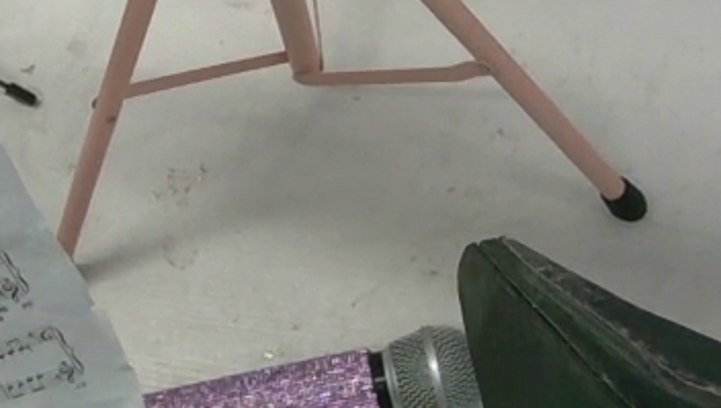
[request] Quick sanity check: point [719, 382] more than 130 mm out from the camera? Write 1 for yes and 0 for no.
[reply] 0
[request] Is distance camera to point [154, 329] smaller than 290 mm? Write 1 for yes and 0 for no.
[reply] 0
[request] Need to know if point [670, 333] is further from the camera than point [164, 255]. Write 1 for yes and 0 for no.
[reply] 0
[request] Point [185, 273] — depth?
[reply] 554 mm
